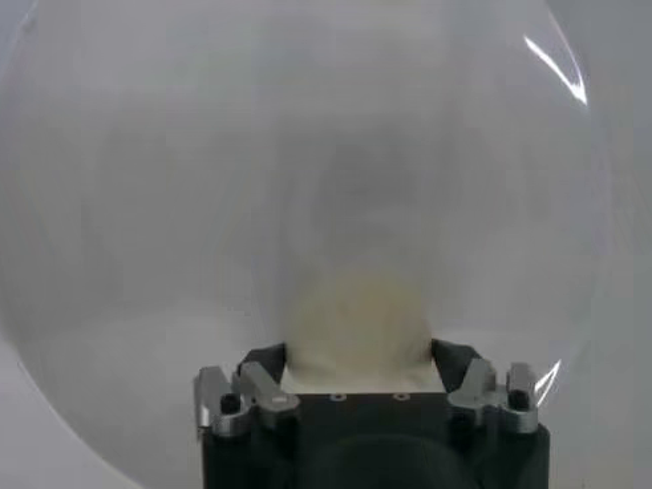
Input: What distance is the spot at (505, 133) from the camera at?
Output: About 245 millimetres
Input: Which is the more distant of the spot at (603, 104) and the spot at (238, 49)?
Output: The spot at (603, 104)
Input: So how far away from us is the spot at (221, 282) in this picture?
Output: About 219 millimetres
